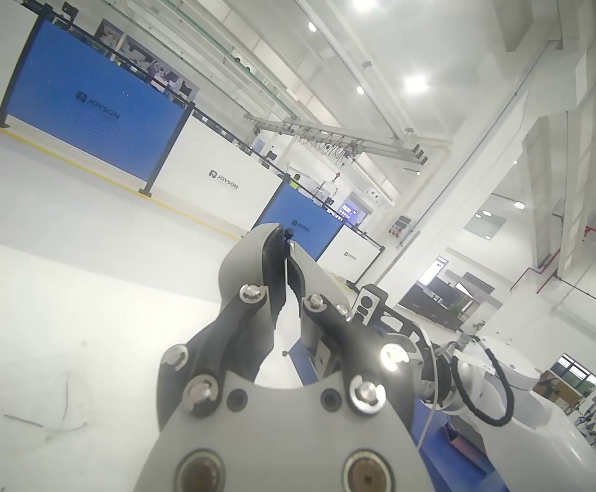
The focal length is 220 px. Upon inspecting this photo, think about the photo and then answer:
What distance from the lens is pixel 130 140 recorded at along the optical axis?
92.64 inches

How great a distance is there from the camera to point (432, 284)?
532.4cm

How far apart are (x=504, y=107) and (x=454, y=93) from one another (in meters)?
0.885

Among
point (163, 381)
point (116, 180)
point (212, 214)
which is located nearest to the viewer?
point (163, 381)

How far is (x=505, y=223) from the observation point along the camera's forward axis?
218.28 inches

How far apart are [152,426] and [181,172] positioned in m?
2.920

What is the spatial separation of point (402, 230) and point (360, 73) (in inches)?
118.87

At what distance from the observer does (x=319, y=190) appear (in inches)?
199.37

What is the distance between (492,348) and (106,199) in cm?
278.4

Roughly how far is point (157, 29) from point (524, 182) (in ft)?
25.316

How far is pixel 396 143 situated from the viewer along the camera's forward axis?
14.596 ft

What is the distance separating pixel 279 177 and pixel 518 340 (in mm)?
6799

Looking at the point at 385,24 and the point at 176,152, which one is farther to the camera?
the point at 385,24

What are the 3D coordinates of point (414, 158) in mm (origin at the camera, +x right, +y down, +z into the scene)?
(2510, -1749, 4385)

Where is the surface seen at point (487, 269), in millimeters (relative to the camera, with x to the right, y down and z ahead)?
(5156, 618, 5567)

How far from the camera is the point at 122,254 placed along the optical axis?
1587 mm

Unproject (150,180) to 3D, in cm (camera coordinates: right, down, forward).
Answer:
(-166.9, -78.7, 260.9)

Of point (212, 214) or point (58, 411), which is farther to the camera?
point (212, 214)

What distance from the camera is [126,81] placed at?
2.097m

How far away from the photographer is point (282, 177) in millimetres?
3234

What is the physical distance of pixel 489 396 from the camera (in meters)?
0.199

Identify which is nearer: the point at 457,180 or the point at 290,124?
the point at 457,180

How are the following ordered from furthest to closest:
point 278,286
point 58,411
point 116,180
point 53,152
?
point 116,180
point 53,152
point 58,411
point 278,286
